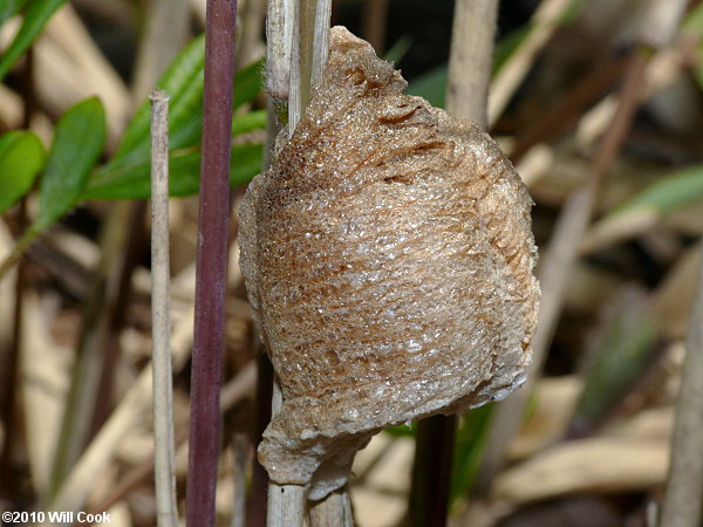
**Question:** Where along the depth axis is the mantis egg case, counting from the camera?
[A] 21.1 centimeters
[B] 6.0 centimeters
[C] 9.2 centimeters
[D] 13.9 centimeters
**Answer:** [C] 9.2 centimeters

**Question:** In this picture, how far from the camera is point (342,235)?
[A] 17.0 centimeters
[B] 9.2 centimeters
**Answer:** [B] 9.2 centimeters

**Question:** Is the gap between the camera and the green leaf near (177,173) smaller than 7 centimeters?
[A] No
[B] Yes
**Answer:** [A] No

